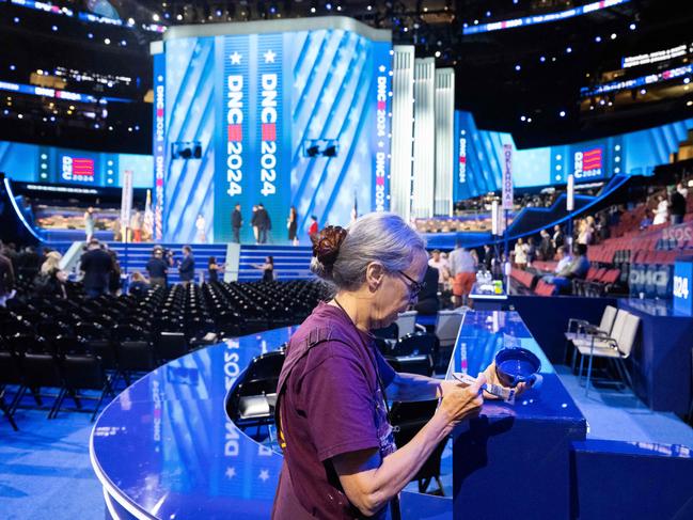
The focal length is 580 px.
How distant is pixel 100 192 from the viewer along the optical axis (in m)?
34.2

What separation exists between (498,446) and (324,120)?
19888mm

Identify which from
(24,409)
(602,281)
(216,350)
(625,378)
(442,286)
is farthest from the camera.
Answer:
(442,286)

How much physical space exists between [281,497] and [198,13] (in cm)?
2562

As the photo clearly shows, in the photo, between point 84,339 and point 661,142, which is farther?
point 661,142

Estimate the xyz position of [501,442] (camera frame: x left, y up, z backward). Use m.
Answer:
(-0.35, -0.41, -1.30)

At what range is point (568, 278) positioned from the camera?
9656mm

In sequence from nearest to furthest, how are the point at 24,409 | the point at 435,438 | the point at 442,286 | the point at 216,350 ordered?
the point at 435,438 < the point at 216,350 < the point at 24,409 < the point at 442,286

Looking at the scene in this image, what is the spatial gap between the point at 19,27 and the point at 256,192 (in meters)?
16.4

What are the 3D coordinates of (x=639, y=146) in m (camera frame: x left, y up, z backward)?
(-13.68, 5.29, -27.05)

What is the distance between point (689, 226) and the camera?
336 inches

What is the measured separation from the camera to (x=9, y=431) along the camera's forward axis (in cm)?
484

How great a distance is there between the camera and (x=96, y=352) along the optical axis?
19.1ft

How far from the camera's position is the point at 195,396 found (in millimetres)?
2979

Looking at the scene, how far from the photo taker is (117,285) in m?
10.5

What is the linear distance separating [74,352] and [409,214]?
17.9 m

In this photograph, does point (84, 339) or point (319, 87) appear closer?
point (84, 339)

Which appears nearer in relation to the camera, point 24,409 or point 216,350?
point 216,350

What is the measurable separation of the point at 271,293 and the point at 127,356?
4823 millimetres

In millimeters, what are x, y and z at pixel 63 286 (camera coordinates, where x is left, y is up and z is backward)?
(5460, -515, -11164)

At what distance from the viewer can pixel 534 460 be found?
130 cm

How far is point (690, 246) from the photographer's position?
8.32 metres

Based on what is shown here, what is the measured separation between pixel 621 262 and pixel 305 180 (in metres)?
11.4
